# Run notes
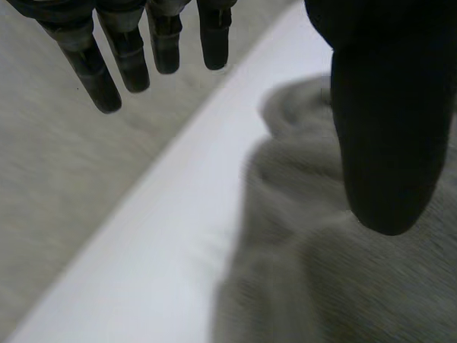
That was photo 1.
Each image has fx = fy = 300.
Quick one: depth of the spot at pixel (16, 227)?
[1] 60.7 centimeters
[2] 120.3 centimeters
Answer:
1
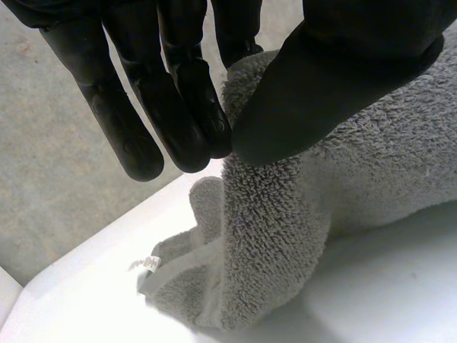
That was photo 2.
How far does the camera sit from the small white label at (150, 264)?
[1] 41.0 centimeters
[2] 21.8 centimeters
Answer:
1
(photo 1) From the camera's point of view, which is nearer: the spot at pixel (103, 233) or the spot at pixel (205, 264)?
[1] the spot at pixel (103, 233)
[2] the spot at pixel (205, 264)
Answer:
2
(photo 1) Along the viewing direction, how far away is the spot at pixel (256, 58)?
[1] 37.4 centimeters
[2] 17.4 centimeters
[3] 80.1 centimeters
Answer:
3
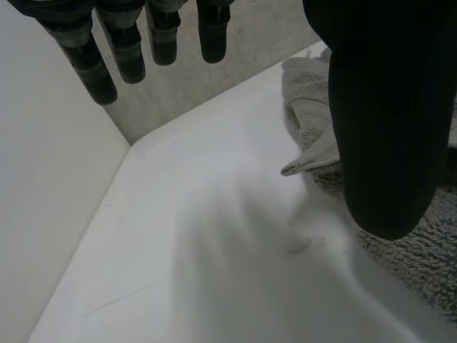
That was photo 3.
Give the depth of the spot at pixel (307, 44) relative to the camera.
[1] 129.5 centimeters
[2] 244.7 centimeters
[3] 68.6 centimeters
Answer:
3
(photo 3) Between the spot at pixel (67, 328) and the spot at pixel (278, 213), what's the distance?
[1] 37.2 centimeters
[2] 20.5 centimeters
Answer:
2
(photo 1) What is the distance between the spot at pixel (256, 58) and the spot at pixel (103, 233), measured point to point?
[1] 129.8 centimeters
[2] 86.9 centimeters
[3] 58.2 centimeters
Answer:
3
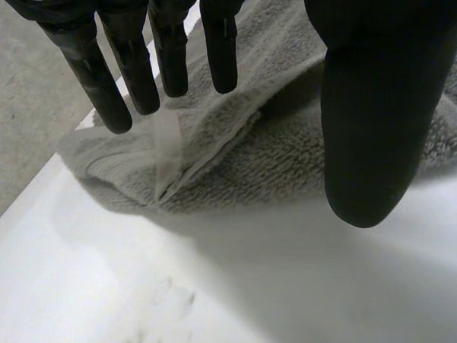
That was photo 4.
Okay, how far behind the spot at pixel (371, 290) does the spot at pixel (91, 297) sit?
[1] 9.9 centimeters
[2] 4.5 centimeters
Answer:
1
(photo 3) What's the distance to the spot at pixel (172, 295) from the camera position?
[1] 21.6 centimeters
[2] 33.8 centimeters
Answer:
1
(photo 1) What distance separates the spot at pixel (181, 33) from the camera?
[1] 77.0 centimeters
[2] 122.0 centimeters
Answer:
1
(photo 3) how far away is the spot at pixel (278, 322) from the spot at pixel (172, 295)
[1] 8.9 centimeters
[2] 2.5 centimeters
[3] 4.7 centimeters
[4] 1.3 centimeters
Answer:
1
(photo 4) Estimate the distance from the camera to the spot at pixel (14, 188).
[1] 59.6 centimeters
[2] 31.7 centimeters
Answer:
1
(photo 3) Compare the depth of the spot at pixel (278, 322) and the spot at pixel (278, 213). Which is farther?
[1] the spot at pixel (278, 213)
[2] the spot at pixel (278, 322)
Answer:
1
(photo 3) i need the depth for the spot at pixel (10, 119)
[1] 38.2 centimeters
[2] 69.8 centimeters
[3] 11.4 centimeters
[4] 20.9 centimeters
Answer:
1
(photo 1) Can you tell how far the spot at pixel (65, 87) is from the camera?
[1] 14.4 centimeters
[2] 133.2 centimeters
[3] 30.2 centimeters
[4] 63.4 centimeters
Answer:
4
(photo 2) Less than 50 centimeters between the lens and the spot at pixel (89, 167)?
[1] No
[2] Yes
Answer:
1
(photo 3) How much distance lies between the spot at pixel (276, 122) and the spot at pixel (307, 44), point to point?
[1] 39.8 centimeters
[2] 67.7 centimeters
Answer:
1
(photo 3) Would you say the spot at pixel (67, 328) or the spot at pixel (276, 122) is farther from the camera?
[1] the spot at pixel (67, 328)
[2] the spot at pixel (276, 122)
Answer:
2
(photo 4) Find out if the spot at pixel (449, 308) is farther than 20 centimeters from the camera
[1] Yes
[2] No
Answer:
2
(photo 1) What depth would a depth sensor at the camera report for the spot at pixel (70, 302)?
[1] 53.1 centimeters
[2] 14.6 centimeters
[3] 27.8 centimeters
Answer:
1
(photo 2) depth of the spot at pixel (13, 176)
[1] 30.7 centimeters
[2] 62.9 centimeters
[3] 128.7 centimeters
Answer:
2
